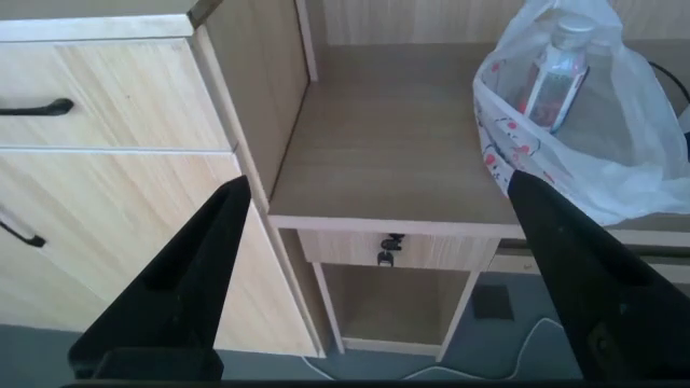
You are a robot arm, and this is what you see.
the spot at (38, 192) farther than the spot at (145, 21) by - 19.3 centimeters
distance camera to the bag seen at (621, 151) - 45.2 centimeters
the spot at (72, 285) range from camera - 70.4 centimeters
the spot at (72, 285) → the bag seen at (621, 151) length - 96.5 centimeters
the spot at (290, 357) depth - 94.9 centimeters
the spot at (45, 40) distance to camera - 30.7 centimeters
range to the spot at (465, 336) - 97.9 centimeters
